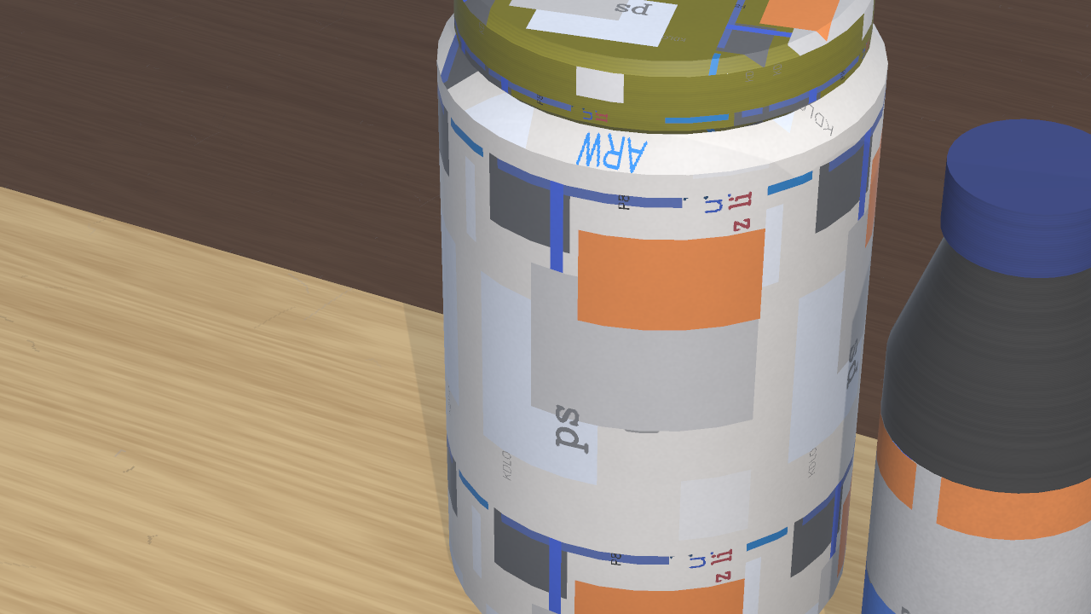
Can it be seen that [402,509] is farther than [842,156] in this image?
Yes

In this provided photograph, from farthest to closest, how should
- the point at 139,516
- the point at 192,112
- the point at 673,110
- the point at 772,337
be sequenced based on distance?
the point at 192,112, the point at 139,516, the point at 772,337, the point at 673,110

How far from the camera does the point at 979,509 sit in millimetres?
482

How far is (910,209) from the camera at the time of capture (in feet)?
7.240

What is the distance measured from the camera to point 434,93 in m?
2.352

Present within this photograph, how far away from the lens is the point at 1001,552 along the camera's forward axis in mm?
487

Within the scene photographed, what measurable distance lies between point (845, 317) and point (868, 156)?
0.034 meters

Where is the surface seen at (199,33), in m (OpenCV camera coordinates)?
(-0.310, -0.245, 2.434)

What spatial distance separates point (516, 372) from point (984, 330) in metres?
0.094

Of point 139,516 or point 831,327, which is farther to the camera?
point 139,516

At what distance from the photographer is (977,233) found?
46.1 cm

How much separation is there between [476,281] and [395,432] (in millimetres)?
115

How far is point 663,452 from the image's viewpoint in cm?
51.4

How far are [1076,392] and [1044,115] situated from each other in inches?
74.46

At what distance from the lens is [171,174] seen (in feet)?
7.374

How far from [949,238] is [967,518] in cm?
5.3

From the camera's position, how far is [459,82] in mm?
499

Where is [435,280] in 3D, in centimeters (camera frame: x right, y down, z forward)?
(-8.6, -2.0, 212.5)

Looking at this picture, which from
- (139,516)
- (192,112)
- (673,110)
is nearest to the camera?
(673,110)

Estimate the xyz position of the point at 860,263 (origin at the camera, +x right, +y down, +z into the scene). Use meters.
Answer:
(0.060, -0.008, 0.518)

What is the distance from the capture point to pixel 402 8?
8.106 ft

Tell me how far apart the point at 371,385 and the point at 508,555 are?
0.101 meters

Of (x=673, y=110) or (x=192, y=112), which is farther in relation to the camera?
(x=192, y=112)
